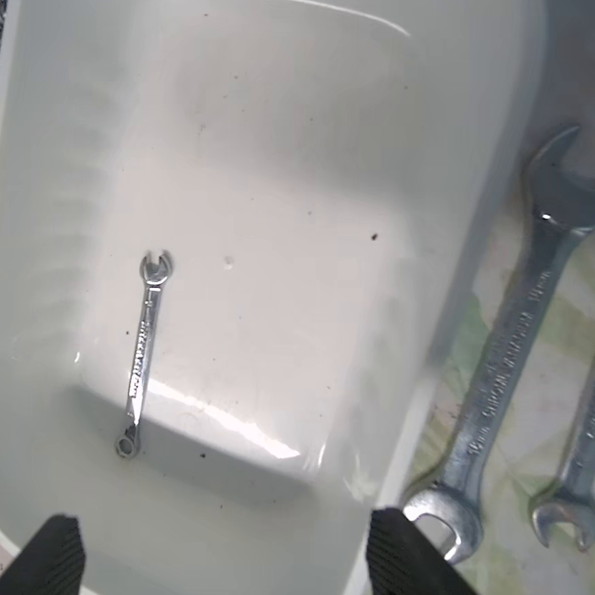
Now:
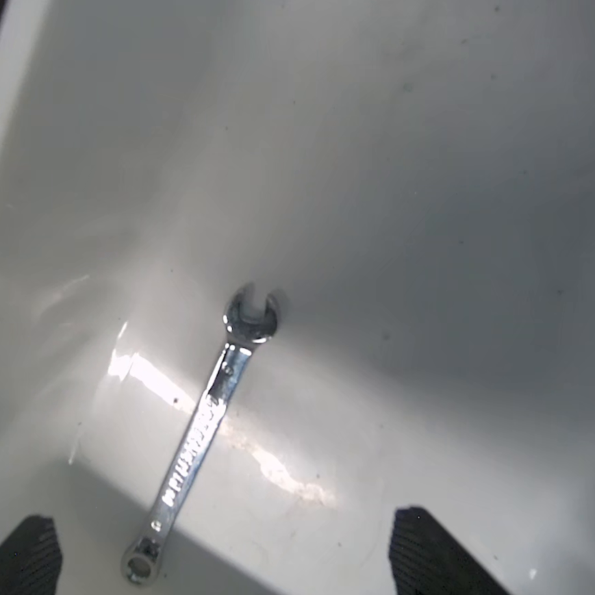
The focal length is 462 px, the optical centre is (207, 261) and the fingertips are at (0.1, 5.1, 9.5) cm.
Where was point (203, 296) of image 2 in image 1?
[128, 264]
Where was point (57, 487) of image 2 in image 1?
[70, 405]
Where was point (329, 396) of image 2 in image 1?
[207, 305]
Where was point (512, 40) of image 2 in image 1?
[247, 90]
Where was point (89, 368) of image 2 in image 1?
[74, 322]
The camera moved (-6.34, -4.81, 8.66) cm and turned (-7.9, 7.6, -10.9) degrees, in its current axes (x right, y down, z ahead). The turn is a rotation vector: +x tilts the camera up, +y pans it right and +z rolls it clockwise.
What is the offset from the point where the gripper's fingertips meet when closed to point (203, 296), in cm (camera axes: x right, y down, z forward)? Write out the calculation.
Match in image 1: (128, 264)
Lens distortion: small
With the camera's turn undone = (128, 264) rotated by (7.9, -7.6, 10.9) degrees = (69, 178)
Parallax in x = 69 − 203 = -134 px
Pixels from centre = 69 − 207 = -138 px
Depth = (focal length × move right − pixels from centre × move ahead) ÷ parallax = (462 × (-6.34) − (-138) × 8.66) ÷ (-134) = (-2929.08 − (-1195.08)) ÷ (-134) = -1734 ÷ (-134) = 12.9 cm
Right of the camera = (x − centre x) × depth ÷ focal length = (203 − 207) × 12.9 ÷ 462 = -0.1 cm
Down from the camera = (y − centre y) × depth ÷ focal length = (296 − 261) × 12.9 ÷ 462 = 1.0 cm
Offset = (right, down, depth) − fingertips = (-0.1, 1.0, 12.9) − (0.1, 5.1, 9.5) = (-0.2, -4.1, 3.4) cm
Is that point where the fingertips would close? no
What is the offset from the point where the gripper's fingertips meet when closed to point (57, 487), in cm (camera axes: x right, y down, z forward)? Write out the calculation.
Match in image 1: (70, 405)
Lens distortion: small
With the camera's turn undone = (70, 405) rotated by (7.9, -7.6, 10.9) degrees = (-14, 309)
Parallax in y = 309 − 487 = -178 px
Pixels from centre = 309 − 261 = 48 px
Depth = (focal length × move down − pixels from centre × move ahead) ÷ parallax = (462 × (-4.81) − 48 × 8.66) ÷ (-178) = (-2222.22 − 415.68) ÷ (-178) = -2637.9 ÷ (-178) = 14.8 cm
Right of the camera ≈ -4.8 cm
Down from the camera ≈ 6.8 cm
Offset = (right, down, depth) − fingertips = (-4.8, 6.8, 14.8) − (0.1, 5.1, 9.5) = (-4.9, 1.7, 5.3) cm
Is that point where the fingertips would close? no
